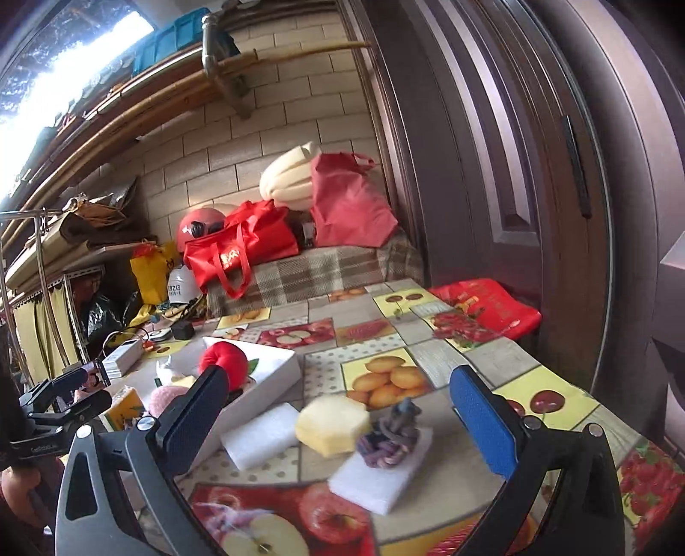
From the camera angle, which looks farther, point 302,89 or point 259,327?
point 302,89

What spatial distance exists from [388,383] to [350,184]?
67.1 centimetres

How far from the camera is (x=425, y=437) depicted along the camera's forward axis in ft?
0.617

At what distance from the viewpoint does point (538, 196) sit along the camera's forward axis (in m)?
0.434

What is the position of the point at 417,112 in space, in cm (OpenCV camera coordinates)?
(26.0, -59.0, 70.5)

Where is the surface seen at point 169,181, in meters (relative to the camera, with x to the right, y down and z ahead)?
(-0.865, -0.550, 1.060)

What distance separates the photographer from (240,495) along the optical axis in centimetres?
16.6

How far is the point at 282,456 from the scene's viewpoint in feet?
0.711

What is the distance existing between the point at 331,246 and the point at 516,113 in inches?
26.47

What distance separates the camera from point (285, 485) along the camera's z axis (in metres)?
0.179

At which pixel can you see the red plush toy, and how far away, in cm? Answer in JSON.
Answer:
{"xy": [227, 359], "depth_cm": 30.2}

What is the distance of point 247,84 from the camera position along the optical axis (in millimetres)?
972

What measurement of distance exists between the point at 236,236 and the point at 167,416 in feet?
2.676

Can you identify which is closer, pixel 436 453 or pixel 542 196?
pixel 436 453

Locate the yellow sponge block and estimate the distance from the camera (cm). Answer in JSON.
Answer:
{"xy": [332, 423], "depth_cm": 20.2}

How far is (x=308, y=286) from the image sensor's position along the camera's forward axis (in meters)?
0.846

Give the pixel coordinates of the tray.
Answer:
[275, 368]

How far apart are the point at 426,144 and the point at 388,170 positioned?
210 millimetres

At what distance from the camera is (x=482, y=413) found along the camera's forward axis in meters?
0.073

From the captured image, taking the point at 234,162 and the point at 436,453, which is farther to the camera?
the point at 234,162
